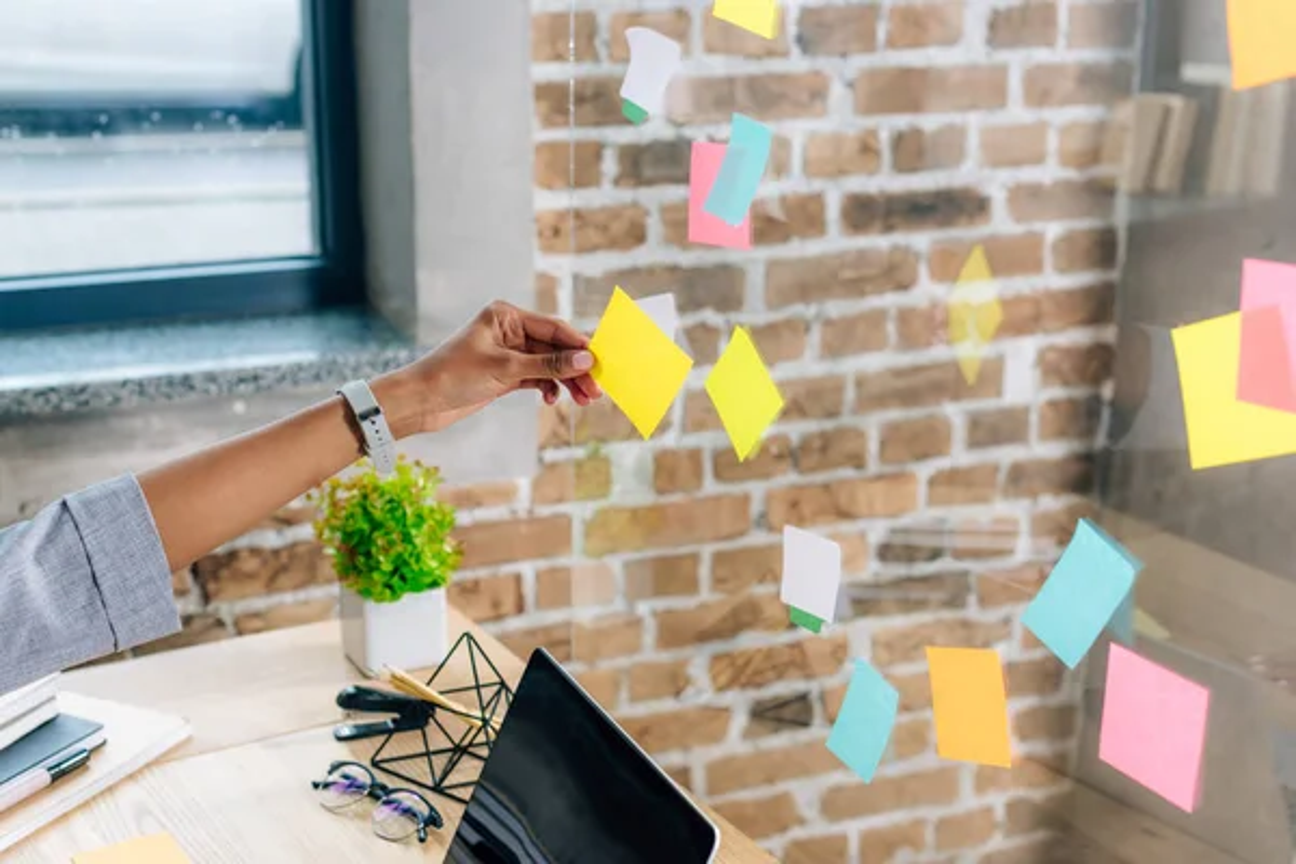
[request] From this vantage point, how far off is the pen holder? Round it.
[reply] around 1.8 meters
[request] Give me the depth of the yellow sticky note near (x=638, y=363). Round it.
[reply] around 1.8 meters
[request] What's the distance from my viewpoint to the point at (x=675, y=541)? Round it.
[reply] around 1.9 meters
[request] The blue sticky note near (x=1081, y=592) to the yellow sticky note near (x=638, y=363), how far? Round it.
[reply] around 0.5 meters
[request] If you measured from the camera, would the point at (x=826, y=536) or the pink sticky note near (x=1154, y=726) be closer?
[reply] the pink sticky note near (x=1154, y=726)
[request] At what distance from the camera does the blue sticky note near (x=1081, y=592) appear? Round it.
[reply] around 1.4 meters
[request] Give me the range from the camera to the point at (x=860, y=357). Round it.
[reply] around 1.5 meters
